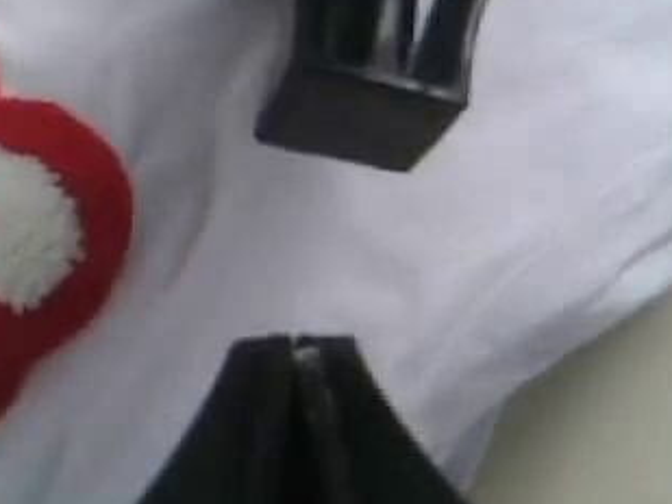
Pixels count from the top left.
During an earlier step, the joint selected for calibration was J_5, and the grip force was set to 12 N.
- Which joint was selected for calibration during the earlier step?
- J_5
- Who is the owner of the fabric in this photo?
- Cannot be determined from the photo.
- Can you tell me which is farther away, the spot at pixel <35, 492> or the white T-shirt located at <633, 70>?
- The white T-shirt located at <633, 70>.
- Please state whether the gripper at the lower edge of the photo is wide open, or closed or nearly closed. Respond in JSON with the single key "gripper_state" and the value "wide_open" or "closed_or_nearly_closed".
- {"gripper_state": "closed_or_nearly_closed"}
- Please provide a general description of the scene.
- A wrinkled white cloth covers most of the view, with a beige surface visible at the lower right. A red item bearing white, granular-looking material is partly visible at the left, and a glossy black object with a squared end is at the top. The dark gripper extends into view from the bottom.
